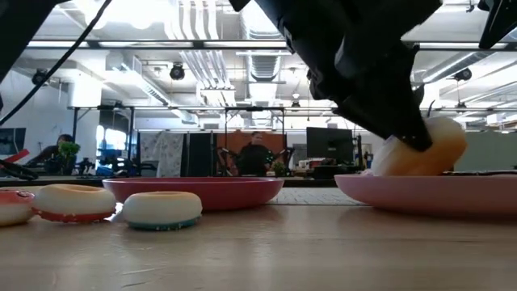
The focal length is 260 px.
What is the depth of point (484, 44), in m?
0.315
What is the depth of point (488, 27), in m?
0.314
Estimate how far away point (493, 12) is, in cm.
31.4
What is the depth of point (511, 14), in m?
0.266
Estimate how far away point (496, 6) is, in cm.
31.4
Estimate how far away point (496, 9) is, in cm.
31.4
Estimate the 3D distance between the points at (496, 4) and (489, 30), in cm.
3.3
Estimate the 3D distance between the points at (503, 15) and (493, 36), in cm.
4.9
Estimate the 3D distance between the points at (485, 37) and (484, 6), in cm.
9.5
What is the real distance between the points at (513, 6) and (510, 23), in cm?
1.7
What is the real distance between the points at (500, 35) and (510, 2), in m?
0.055
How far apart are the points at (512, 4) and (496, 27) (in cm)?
2.2
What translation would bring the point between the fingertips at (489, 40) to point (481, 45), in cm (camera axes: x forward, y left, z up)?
1.9, -0.7, 0.1
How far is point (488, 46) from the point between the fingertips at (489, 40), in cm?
2.1
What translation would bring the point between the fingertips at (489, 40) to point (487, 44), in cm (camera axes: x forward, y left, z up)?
1.7, -1.2, 0.2
